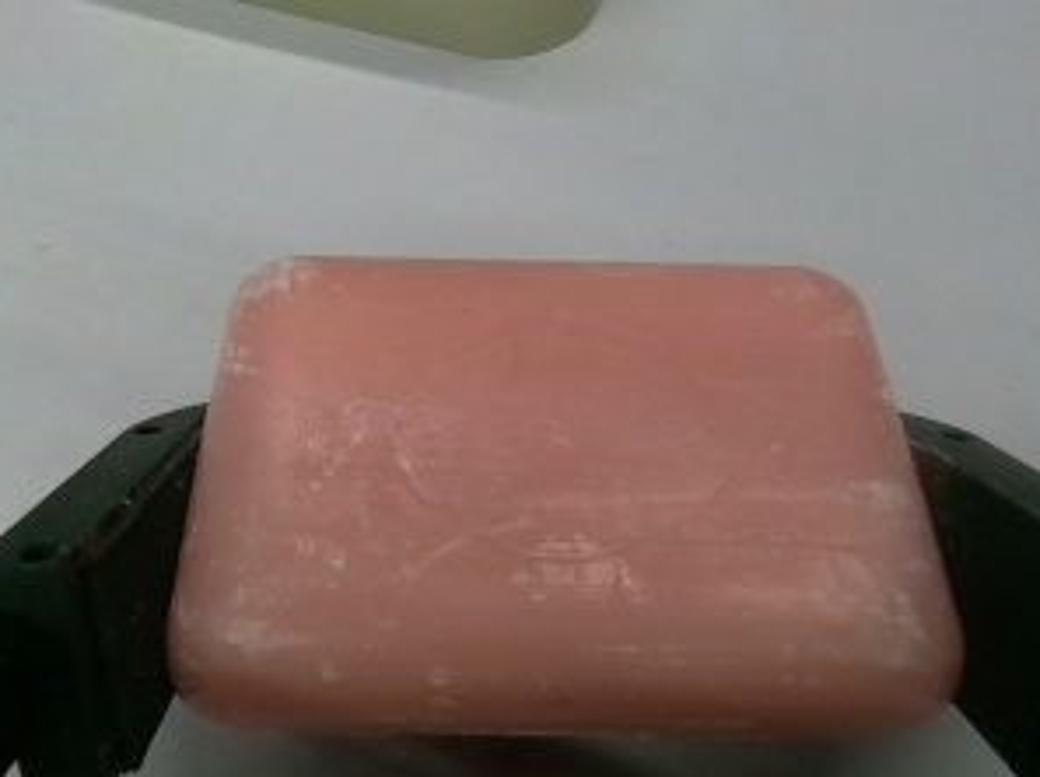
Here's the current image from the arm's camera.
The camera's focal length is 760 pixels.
Before I do anything, I need to know how wide the pink soap seen at column 562, row 523 is.
=> about 0.046 meters
Need to know how long the pink soap seen at column 562, row 523 is before moving on.
=> about 0.067 meters
